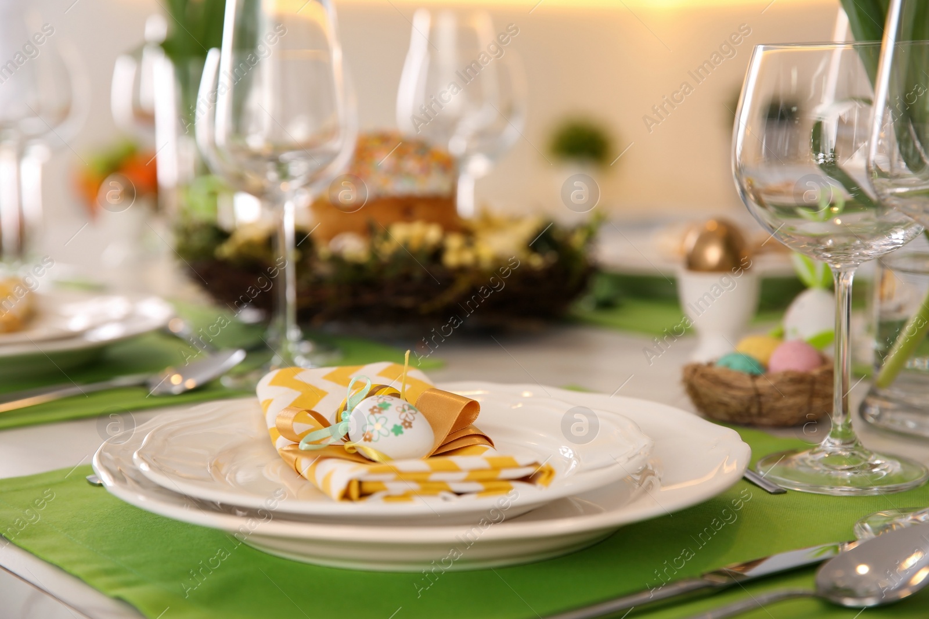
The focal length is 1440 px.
Give me the longest visible dimension of the white dinner plate at pixel <488, 544>.
Answer:
Approximately 22.6 cm
depth from camera for the wine glass bowl at pixel <818, 155>
Answer:
Approximately 58.4 cm
Please, the length of the wine glass bowl at pixel <818, 155>?
Answer:
Approximately 9.3 cm
